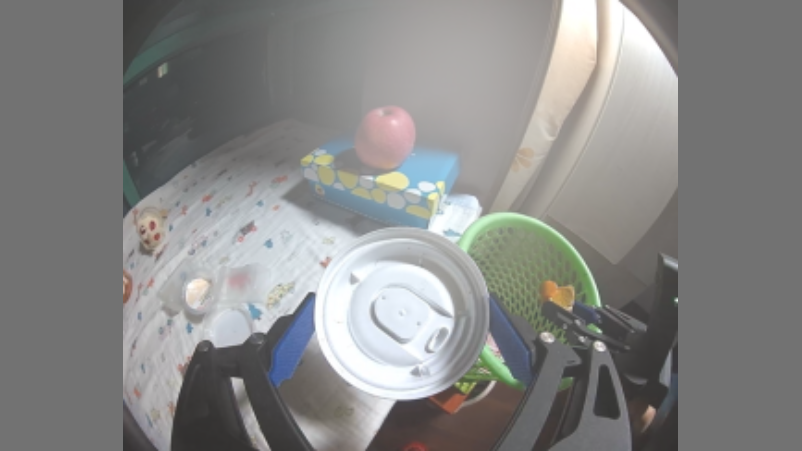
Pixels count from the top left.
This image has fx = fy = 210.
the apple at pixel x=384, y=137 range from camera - 24.1 centimetres.
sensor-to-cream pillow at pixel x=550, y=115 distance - 41.7 centimetres.
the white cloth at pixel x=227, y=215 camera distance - 31.8 centimetres.
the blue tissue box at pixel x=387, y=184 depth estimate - 26.6 centimetres.
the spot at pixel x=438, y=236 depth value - 12.4 centimetres.
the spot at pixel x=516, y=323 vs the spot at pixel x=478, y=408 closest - The spot at pixel x=516, y=323.
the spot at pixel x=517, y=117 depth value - 26.0 centimetres.
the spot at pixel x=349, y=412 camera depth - 16.1 centimetres.
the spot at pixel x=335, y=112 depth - 56.7 centimetres.
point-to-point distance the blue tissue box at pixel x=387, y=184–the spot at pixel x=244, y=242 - 25.4 centimetres.
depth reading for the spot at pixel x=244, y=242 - 28.8 centimetres.
